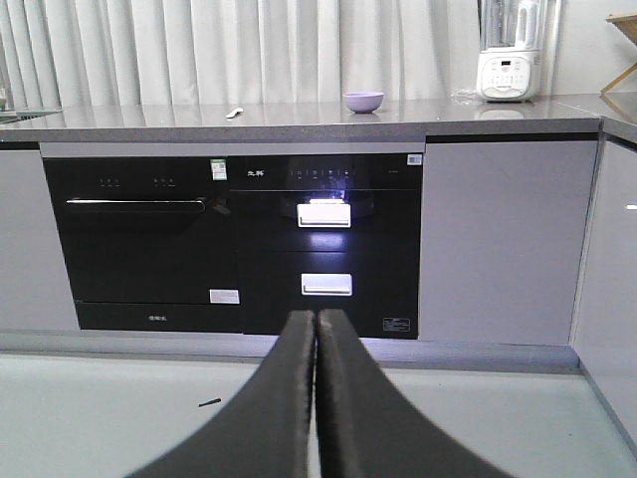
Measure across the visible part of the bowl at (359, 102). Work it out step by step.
Actual span ≈ 11.3 cm
Edge pixels: (345, 102), (381, 102)
Span in pixels = 381 - 345 = 36 px
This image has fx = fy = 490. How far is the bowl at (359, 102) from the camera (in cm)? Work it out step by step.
Depth = focal length * actual span / span in pixels = 490 * 11.3 / 36 = 153.8 cm
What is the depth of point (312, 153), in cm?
143.0
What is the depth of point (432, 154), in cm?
138.7
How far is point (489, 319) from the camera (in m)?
1.552
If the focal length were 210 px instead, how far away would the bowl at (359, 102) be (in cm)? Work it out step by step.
Depth = focal length * actual span / span in pixels = 210 * 11.3 / 36 = 65.9 cm
